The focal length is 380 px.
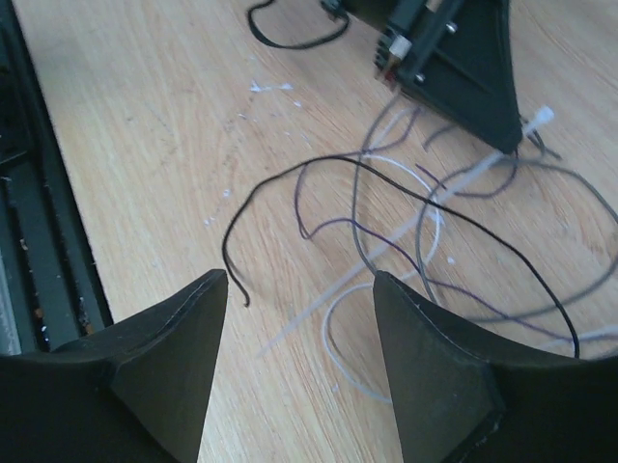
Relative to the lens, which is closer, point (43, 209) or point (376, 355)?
point (376, 355)

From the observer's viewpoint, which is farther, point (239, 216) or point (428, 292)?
point (239, 216)

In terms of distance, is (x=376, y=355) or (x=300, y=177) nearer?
(x=376, y=355)

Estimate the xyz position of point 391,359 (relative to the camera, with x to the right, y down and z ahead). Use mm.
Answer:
(26, 41, 123)

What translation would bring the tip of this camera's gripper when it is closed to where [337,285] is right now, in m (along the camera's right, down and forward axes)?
(0.024, 0.020, 0.125)

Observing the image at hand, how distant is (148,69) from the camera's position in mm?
374

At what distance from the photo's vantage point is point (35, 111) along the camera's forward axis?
1.165 ft

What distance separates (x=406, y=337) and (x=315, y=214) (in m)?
0.199

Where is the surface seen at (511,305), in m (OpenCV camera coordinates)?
(0.140, 0.050, 0.263)

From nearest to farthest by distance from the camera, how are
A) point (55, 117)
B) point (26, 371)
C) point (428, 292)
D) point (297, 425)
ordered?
1. point (26, 371)
2. point (297, 425)
3. point (428, 292)
4. point (55, 117)

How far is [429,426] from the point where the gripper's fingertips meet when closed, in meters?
0.075

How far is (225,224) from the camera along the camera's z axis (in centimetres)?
29.9

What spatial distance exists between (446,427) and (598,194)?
30.1 centimetres

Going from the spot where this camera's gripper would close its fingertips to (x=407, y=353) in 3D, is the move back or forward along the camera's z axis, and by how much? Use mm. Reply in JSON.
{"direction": "back", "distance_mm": 44}

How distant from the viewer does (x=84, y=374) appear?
2.11 inches

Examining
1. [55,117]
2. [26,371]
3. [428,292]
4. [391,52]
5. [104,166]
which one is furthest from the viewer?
[55,117]

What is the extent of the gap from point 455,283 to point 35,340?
0.990ft

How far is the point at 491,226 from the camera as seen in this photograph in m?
0.289

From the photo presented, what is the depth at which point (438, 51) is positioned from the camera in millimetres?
206

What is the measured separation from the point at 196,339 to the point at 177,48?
36.8cm

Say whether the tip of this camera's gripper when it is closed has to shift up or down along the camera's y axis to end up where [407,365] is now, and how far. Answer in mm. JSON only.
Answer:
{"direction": "down", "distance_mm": 19}

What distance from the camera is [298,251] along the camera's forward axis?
287 mm

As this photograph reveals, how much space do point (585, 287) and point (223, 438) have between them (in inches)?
10.53

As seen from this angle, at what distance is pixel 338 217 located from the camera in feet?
0.973

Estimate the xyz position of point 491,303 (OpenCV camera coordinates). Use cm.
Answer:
(12.6, 4.9, 26.5)

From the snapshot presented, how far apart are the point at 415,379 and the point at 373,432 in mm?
164

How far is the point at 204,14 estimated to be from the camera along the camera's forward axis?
404 mm
